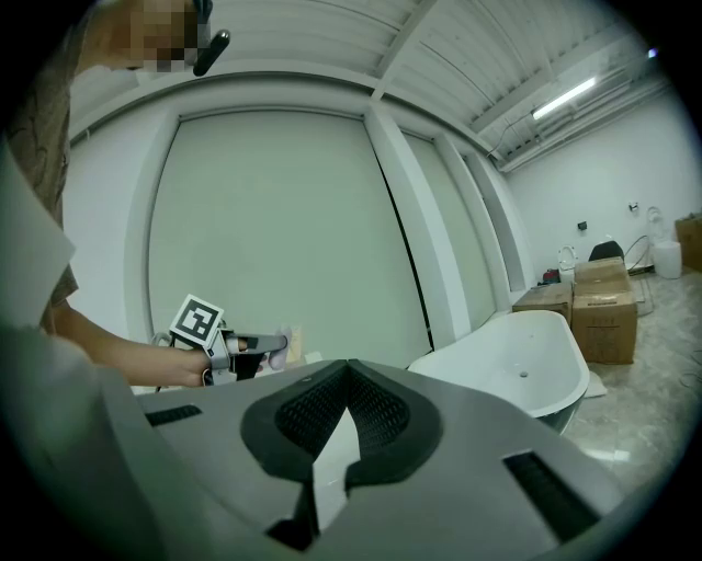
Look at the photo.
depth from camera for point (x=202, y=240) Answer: 0.655 metres
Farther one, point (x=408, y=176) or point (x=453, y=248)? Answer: Point (x=453, y=248)
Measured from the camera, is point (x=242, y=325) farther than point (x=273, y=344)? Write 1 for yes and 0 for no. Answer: 1
